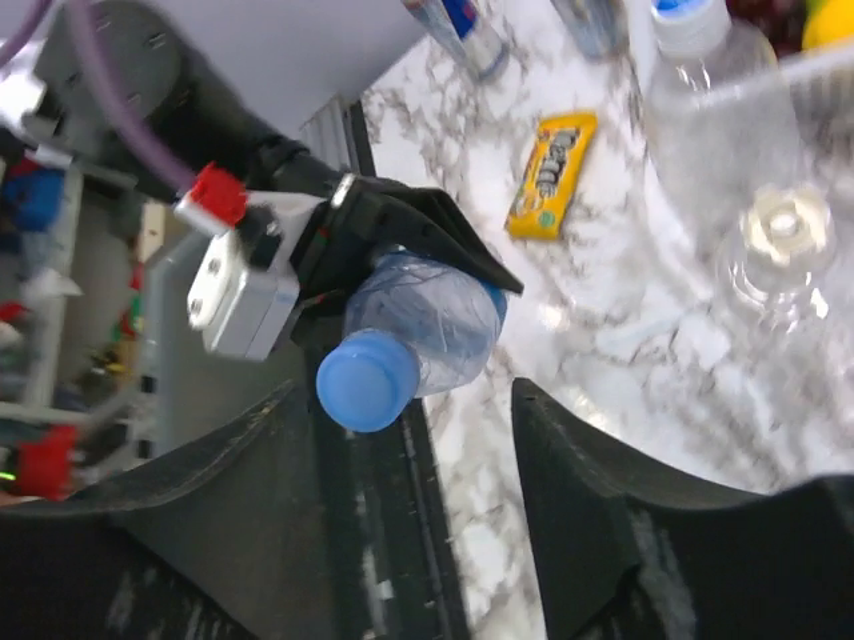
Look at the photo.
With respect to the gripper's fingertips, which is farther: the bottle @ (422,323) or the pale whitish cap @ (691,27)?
the pale whitish cap

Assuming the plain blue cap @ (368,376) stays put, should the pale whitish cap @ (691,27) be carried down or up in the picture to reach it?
down

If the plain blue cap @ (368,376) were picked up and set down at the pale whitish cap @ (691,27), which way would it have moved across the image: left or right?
right

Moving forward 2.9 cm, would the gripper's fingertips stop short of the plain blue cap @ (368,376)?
no

